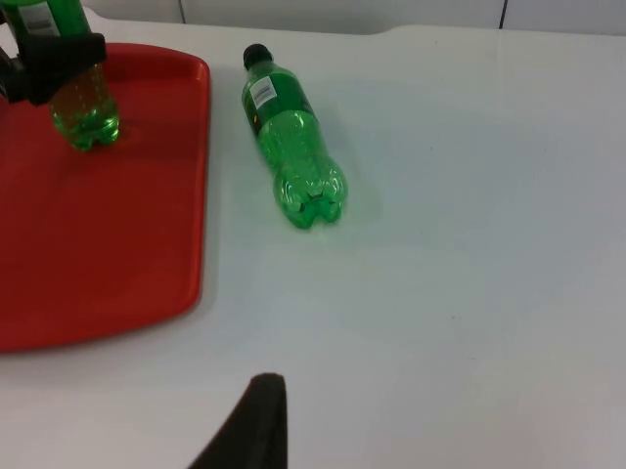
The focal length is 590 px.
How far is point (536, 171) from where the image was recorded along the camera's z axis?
553 mm

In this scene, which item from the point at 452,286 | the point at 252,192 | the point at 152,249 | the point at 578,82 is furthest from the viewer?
the point at 578,82

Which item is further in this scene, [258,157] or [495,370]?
[258,157]

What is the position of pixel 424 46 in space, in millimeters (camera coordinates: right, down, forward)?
(130, -239, 696)

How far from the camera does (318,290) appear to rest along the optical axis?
1.554 feet

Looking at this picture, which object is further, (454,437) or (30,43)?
(30,43)

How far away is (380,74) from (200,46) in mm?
220

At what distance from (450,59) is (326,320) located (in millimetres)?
379

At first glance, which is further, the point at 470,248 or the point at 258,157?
the point at 258,157

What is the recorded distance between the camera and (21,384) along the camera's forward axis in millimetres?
430

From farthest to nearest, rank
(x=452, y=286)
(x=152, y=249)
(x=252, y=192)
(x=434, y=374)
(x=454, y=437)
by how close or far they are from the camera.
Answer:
1. (x=252, y=192)
2. (x=152, y=249)
3. (x=452, y=286)
4. (x=434, y=374)
5. (x=454, y=437)

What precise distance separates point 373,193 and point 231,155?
0.147 metres

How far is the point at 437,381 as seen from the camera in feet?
1.374

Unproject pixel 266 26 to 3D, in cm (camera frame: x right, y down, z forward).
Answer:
(-5.8, -28.8, 76.6)

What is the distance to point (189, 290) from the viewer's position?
466 millimetres

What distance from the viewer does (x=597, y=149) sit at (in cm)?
56.9

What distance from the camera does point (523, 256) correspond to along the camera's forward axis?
48.9 cm

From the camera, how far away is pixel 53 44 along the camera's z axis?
44.2cm

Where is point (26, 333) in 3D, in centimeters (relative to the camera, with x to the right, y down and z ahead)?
(-20.9, 6.0, 44.1)

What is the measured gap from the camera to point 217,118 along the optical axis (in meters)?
0.622

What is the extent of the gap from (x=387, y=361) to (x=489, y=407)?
75mm

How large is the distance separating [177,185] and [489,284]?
29.2cm

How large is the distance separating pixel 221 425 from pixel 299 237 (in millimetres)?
175
